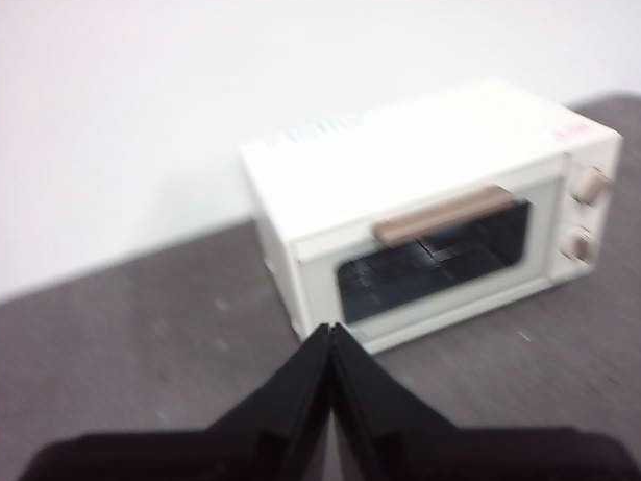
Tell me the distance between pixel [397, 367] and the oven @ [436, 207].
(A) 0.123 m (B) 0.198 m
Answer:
B
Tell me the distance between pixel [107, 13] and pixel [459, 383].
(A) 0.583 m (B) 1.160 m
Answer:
A
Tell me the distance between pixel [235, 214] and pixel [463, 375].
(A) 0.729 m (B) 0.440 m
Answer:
B
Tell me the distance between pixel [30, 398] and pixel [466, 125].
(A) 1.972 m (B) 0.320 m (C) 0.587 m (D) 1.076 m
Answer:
C
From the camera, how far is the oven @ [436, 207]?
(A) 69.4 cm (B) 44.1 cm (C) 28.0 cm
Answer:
B
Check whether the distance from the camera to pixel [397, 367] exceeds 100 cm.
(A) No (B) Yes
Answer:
A
